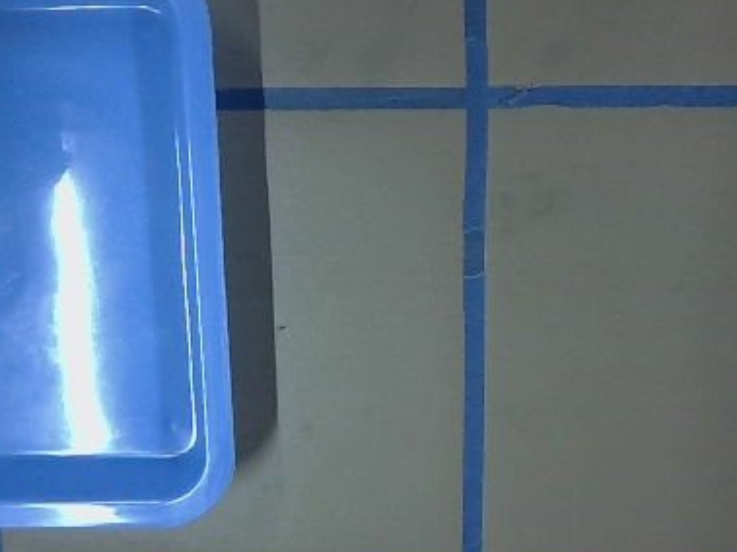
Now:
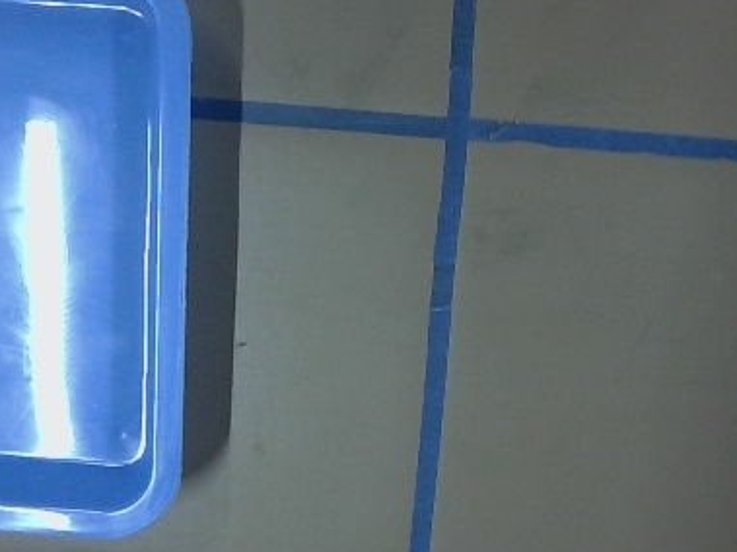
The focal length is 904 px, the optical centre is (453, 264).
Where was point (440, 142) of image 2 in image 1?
[461, 112]
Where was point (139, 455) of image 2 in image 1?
[191, 445]
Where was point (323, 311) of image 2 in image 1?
[360, 289]
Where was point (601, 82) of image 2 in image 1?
[616, 39]
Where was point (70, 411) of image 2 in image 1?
[119, 407]
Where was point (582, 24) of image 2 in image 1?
out of view
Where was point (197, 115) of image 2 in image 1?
[222, 106]
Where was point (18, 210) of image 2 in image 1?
[52, 214]
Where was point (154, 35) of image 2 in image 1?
[174, 31]
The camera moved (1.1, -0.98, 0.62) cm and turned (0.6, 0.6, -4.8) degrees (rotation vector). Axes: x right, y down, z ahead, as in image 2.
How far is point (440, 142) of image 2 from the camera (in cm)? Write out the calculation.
Match in image 1: (461, 112)
Lens distortion: small
Corrected for the turn = (461, 112) rotated by (-0.6, -0.6, 4.8) degrees = (464, 123)
Parallax in x = 464 - 440 = 24 px
Pixels from centre = 464 - 453 = 11 px
Depth = (focal length * move right - pixels from centre * move ahead) / parallax = (904 * 1.1 - 11 * 0.62) / 24 = (994.4 - 6.82) / 24 = 987.58 / 24 = 41.1 cm
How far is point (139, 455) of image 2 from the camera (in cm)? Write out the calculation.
Match in image 1: (191, 445)
Lens distortion: small
Corrected for the turn = (191, 445) rotated by (-0.6, -0.6, 4.8) degrees = (165, 432)
Parallax in x = 165 - 139 = 26 px
Pixels from centre = 165 - 453 = -288 px
Depth = (focal length * move right - pixels from centre * move ahead) / parallax = (904 * 1.1 - (-288) * 0.62) / 26 = (994.4 - (-178.56)) / 26 = 1172.96 / 26 = 45.1 cm
